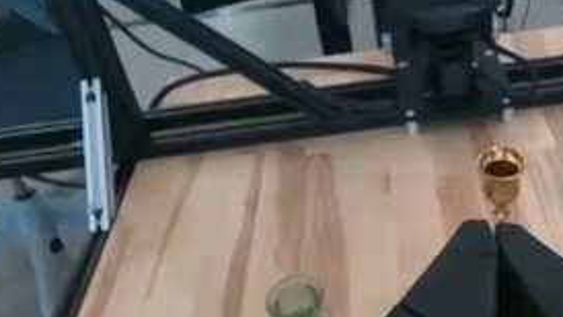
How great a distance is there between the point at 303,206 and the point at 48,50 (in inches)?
59.41

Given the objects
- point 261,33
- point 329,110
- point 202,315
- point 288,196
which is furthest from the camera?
point 261,33

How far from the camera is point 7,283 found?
2.004 metres

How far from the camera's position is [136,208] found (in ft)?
2.392

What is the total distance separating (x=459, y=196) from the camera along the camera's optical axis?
628mm

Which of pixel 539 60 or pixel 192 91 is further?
pixel 192 91

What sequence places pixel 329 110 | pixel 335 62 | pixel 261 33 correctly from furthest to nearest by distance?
1. pixel 261 33
2. pixel 335 62
3. pixel 329 110

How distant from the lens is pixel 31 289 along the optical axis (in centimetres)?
196.4

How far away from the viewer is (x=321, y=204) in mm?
668

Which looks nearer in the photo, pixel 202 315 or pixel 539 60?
pixel 202 315

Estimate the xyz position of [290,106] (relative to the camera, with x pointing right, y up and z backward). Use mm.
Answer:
(14, 61, -791)

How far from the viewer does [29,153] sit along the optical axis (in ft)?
2.709

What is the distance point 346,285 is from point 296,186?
0.150m

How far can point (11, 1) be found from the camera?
185.7cm

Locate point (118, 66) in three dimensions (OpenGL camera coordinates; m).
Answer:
(-0.163, 0.095, -0.741)

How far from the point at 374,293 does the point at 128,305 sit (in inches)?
8.40

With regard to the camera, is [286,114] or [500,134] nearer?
[500,134]

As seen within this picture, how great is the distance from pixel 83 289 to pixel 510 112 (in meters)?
0.458

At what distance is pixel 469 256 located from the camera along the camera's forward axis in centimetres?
8.6

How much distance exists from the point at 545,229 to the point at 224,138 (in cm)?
37.1

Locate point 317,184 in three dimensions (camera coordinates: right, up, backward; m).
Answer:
(0.039, -0.026, -0.693)

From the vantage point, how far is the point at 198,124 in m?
0.812

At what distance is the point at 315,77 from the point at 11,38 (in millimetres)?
1368
